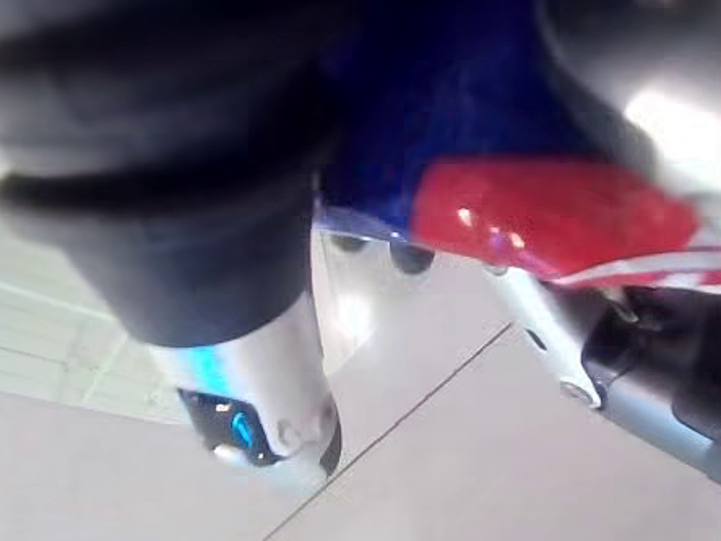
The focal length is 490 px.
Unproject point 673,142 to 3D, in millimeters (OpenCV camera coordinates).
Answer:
(35, -14, 56)

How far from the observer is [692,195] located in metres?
0.066

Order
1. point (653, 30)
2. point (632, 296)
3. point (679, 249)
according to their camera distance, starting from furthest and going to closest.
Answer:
point (632, 296) → point (679, 249) → point (653, 30)

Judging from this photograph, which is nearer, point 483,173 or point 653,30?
point 653,30

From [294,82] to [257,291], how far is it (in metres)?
0.029

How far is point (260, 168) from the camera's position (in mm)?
61

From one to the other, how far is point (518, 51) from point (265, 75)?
0.118 feet

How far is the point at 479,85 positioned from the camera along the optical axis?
0.236 feet

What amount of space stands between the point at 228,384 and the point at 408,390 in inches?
31.10

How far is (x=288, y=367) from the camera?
78 millimetres

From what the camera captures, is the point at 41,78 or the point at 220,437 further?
the point at 220,437

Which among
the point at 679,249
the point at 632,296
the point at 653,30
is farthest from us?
the point at 632,296

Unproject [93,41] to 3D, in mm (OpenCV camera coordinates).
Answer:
(-27, -23, 48)

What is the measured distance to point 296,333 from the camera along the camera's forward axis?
7.7 cm

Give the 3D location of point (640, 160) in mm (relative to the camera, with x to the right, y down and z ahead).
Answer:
(35, -14, 63)

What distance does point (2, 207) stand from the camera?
0.184 ft

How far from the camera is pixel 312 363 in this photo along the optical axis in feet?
0.274

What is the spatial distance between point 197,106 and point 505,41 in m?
0.045

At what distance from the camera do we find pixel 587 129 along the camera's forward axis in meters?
0.063

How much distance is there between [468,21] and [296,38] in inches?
1.14

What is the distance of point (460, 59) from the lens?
73 mm

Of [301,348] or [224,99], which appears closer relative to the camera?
[224,99]
